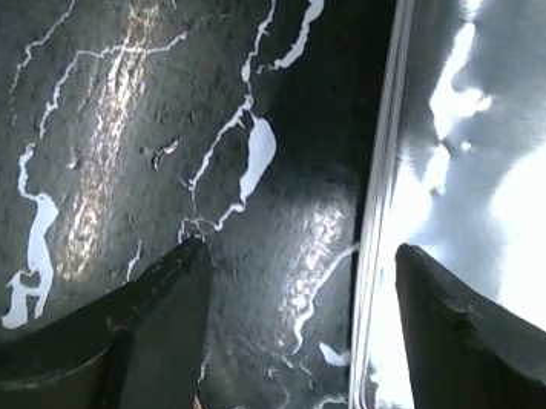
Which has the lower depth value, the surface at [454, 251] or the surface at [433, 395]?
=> the surface at [433, 395]
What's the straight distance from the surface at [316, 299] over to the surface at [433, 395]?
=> ~9.6 cm
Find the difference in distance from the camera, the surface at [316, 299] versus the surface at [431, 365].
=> ~9.4 cm
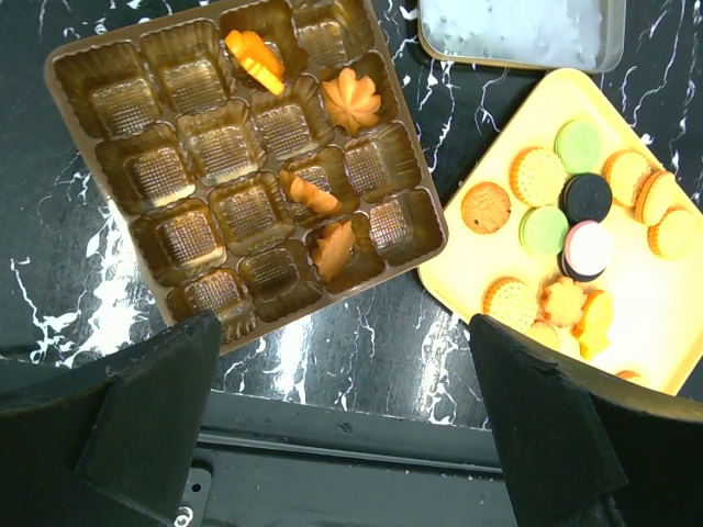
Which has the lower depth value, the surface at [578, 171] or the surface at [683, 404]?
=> the surface at [683, 404]
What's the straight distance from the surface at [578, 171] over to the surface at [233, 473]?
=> ~36.6 cm
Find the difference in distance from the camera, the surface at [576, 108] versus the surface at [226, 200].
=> ~7.7 cm
